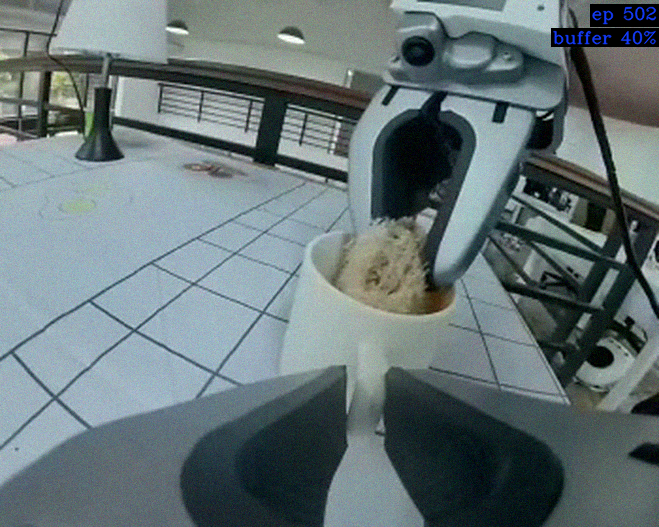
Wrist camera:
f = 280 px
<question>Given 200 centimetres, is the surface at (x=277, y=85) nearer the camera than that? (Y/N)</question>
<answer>Y.</answer>
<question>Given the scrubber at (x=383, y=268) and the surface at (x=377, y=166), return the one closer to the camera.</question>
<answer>scrubber at (x=383, y=268)</answer>
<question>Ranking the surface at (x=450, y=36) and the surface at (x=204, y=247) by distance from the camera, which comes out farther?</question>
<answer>surface at (x=204, y=247)</answer>
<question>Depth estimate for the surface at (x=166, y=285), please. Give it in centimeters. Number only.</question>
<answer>23.5</answer>
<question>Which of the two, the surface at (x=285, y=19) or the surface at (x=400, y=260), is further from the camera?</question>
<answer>surface at (x=285, y=19)</answer>
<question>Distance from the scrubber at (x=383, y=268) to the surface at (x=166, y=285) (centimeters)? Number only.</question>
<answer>19.8</answer>
